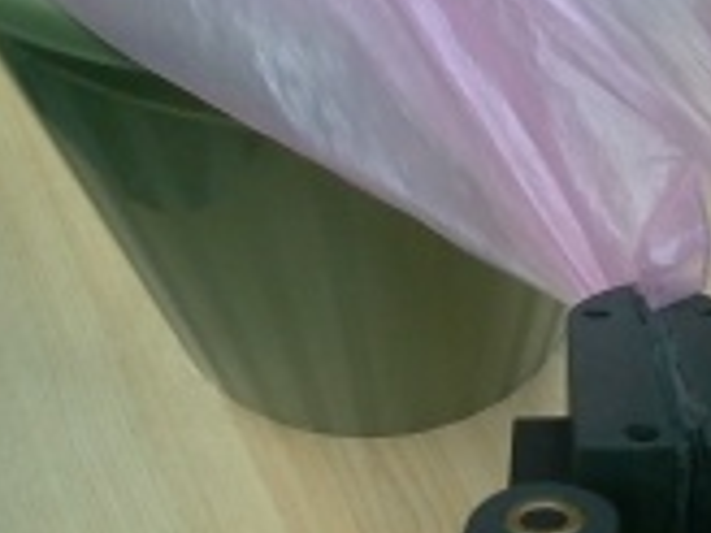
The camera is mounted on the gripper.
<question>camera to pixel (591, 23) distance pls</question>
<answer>5.6 inches</answer>
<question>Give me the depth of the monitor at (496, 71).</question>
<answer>I can't see the monitor here.</answer>
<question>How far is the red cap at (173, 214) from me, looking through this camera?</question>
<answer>I don't see the red cap anywhere in the frame.</answer>
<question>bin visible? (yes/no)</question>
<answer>yes</answer>
